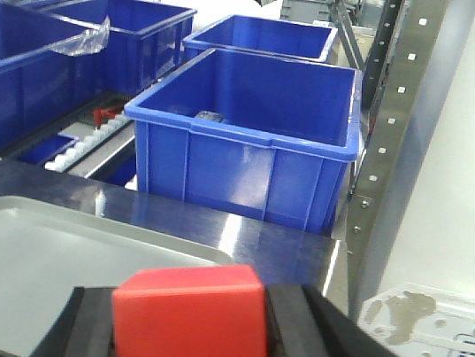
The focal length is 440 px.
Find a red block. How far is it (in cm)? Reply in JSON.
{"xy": [192, 346], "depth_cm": 9.5}
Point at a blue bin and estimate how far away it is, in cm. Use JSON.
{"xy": [245, 133], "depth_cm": 65.4}
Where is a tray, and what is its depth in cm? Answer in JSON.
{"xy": [25, 267], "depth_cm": 53.0}
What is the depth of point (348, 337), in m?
0.087
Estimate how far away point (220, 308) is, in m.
0.093
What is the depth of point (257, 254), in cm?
60.1
